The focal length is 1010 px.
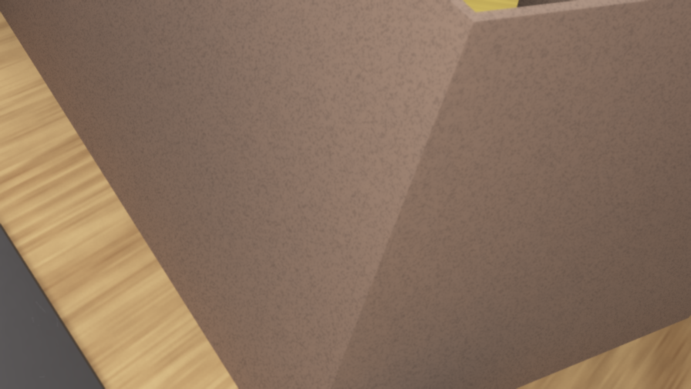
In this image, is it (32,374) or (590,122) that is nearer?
(590,122)

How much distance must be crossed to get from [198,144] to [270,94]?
67 millimetres

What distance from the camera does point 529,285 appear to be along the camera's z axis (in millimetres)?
414

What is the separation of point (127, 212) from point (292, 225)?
15.7 cm

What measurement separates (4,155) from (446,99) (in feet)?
0.985

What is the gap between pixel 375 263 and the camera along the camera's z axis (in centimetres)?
33.8

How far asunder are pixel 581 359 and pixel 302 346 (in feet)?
0.597

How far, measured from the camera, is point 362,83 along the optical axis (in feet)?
1.066

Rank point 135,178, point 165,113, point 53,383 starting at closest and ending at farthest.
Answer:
point 53,383 < point 165,113 < point 135,178

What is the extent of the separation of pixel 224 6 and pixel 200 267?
123 millimetres

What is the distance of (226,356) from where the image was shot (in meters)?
0.445

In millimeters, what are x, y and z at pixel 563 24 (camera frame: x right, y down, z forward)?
(65, -51, 303)

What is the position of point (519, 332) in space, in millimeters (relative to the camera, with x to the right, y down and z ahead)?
(76, 60, 440)

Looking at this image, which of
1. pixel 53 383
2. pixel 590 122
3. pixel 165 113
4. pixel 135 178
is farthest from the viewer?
pixel 135 178

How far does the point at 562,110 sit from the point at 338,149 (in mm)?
76

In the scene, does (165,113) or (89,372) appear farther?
(165,113)

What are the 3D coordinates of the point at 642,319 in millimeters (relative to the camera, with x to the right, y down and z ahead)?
(152, 64, 518)

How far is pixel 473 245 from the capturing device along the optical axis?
0.364m

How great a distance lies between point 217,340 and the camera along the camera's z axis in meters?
0.449

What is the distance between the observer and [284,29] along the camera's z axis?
0.357m

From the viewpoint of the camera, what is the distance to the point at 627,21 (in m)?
0.321

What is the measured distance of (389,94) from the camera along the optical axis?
1.033 feet
